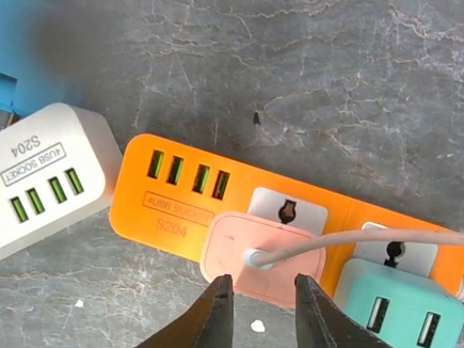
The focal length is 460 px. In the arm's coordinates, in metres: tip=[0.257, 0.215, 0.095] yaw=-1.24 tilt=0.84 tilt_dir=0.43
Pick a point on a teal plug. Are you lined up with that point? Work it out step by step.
Teal plug: pixel (388, 299)
Spot straight below the gripper: (268, 280)
Offset right in the image ~ 0.041 m
Offset up in the image ~ -0.007 m
Image right, in the arm's axes = (cos(yaw), sin(yaw)) = (cos(-1.24), sin(-1.24)) = (0.325, -0.946)
Image up, in the arm's axes = (-sin(yaw), cos(yaw)) = (0.946, 0.325)
Move = offset right * image right + offset up * image up = 0.041 * (0.325, -0.946) + (-0.007) * (0.946, 0.325) = (0.007, -0.041) m
Target = tip + move = (0.257, 0.215) + (0.007, -0.041) = (0.264, 0.174) m
Distance to move = sqrt(0.007**2 + (-0.041)**2) = 0.042 m
Lined up (within 0.02 m)? 0.042 >= 0.02, so no
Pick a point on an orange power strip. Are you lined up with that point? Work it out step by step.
Orange power strip: pixel (181, 183)
Spot straight below the gripper: (268, 280)
Offset right in the image ~ -0.044 m
Offset up in the image ~ 0.036 m
Image right, in the arm's axes = (cos(yaw), sin(yaw)) = (cos(-1.24), sin(-1.24)) = (0.325, -0.946)
Image up, in the arm's axes = (-sin(yaw), cos(yaw)) = (0.946, 0.325)
Move = offset right * image right + offset up * image up = -0.044 * (0.325, -0.946) + 0.036 * (0.946, 0.325) = (0.020, 0.053) m
Target = tip + move = (0.257, 0.215) + (0.020, 0.053) = (0.277, 0.268) m
Distance to move = sqrt(0.020**2 + 0.053**2) = 0.057 m
Lined up (within 0.02 m)? 0.057 >= 0.02, so no
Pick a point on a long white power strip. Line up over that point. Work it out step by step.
Long white power strip: pixel (30, 182)
Spot straight below the gripper: (268, 280)
Offset right in the image ~ -0.117 m
Offset up in the image ~ 0.037 m
Image right, in the arm's axes = (cos(yaw), sin(yaw)) = (cos(-1.24), sin(-1.24)) = (0.325, -0.946)
Image up, in the arm's axes = (-sin(yaw), cos(yaw)) = (0.946, 0.325)
Move = offset right * image right + offset up * image up = -0.117 * (0.325, -0.946) + 0.037 * (0.946, 0.325) = (-0.003, 0.123) m
Target = tip + move = (0.257, 0.215) + (-0.003, 0.123) = (0.254, 0.338) m
Distance to move = sqrt((-0.003)**2 + 0.123**2) = 0.123 m
Already lined up (within 0.02 m)? 0.123 >= 0.02, so no
